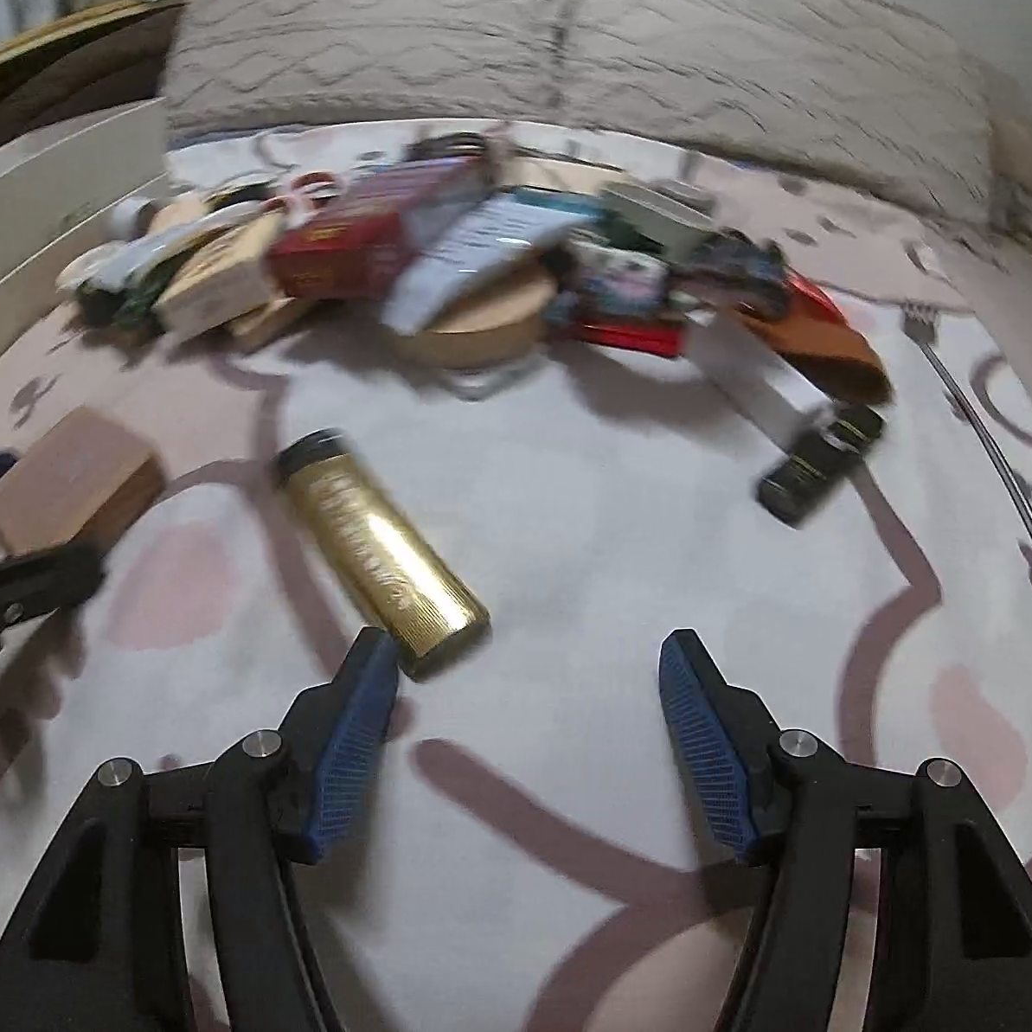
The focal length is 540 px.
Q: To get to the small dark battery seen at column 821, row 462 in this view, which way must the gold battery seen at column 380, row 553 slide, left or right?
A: right
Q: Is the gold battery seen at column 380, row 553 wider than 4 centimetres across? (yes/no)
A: no
